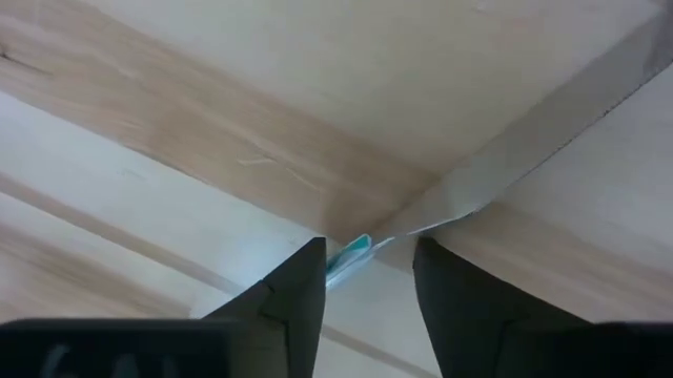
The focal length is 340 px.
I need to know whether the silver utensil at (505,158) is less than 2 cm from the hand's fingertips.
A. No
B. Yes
A
